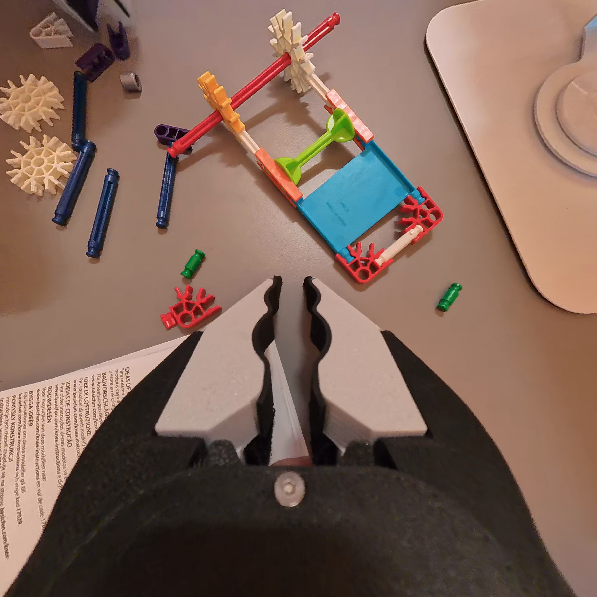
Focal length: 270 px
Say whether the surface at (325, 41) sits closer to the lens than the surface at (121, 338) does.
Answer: no
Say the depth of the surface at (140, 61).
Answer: 0.182 metres
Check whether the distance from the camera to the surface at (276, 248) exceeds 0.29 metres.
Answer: no
